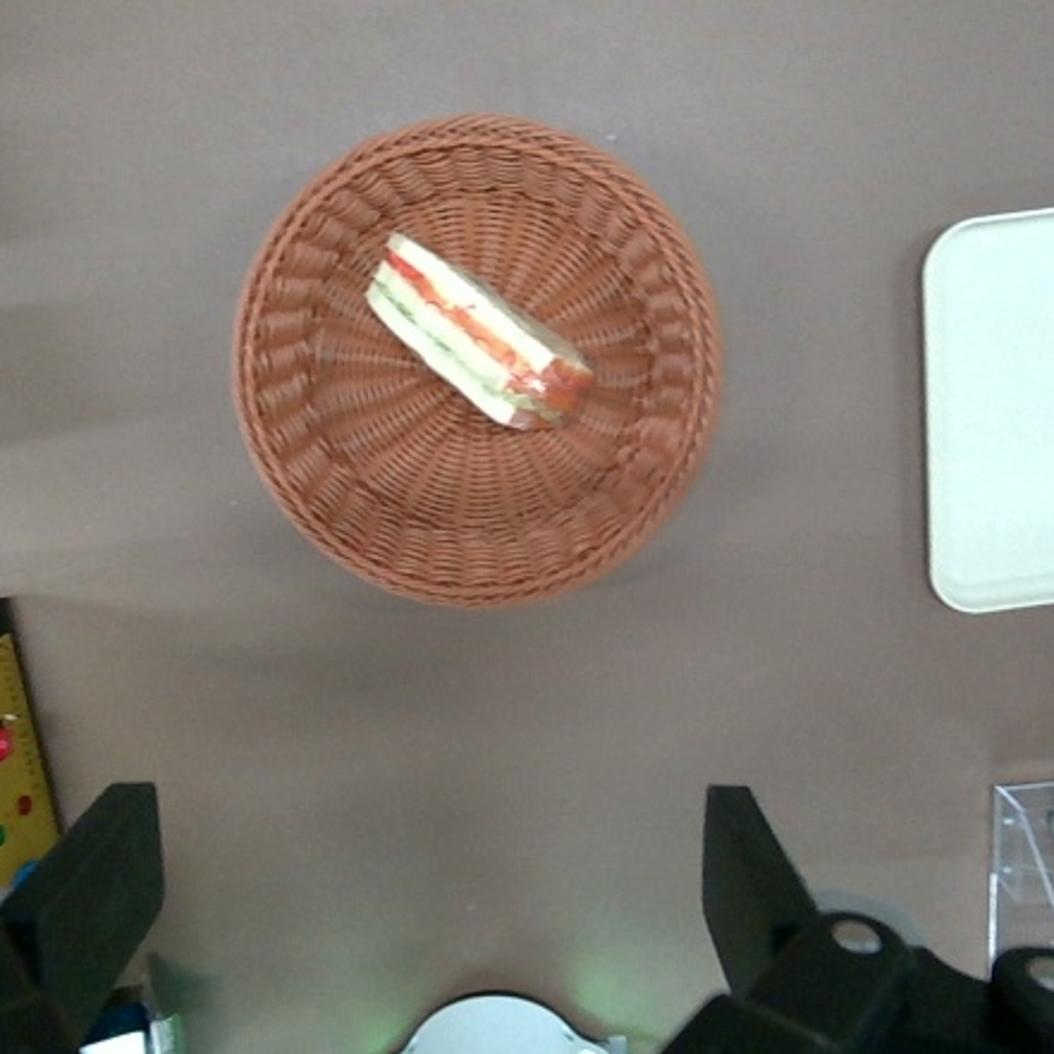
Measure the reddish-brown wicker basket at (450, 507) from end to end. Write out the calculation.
True size ≈ 29.2 cm
Edges: (368, 579), (585, 145)
Size in pixels = √((585 - 368)² + (579 - 145)²) = 485 px
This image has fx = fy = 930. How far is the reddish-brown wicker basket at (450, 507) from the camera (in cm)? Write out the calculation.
Depth = focal length × true size / size in pixels = 930 × 29.2 / 485 = 56.0 cm
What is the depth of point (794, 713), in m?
0.67
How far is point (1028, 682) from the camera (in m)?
0.67
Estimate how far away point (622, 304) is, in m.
0.59
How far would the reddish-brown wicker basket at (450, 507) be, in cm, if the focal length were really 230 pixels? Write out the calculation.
Depth = focal length × true size / size in pixels = 230 × 29.2 / 485 = 13.8 cm
